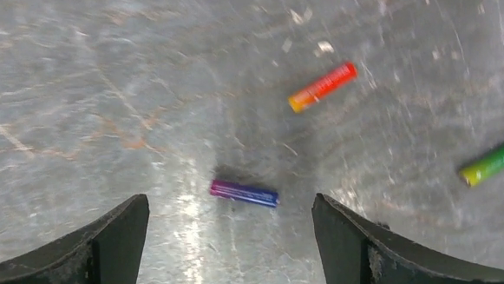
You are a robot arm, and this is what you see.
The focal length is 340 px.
my fingertips and the blue-purple battery at (244, 193): how far apart? Round it. Reply in plain English. Measured at the fingertips, my distance to the blue-purple battery at (244, 193) is 6 cm.
How far must the end effector move forward until its tips are level with the orange-red battery at (323, 86)? Round it. Reply in plain English. The gripper's remaining advance to be level with the orange-red battery at (323, 86) is 8 cm.
How much space is there between your fingertips and the green battery at (489, 163)? Round it. Reply in plain English. The gap from the gripper tips to the green battery at (489, 163) is around 15 cm.
Looking at the image, is the orange-red battery at (323, 86) situated on the gripper's left or right? Reply in plain English. The orange-red battery at (323, 86) is positioned to the gripper's right.
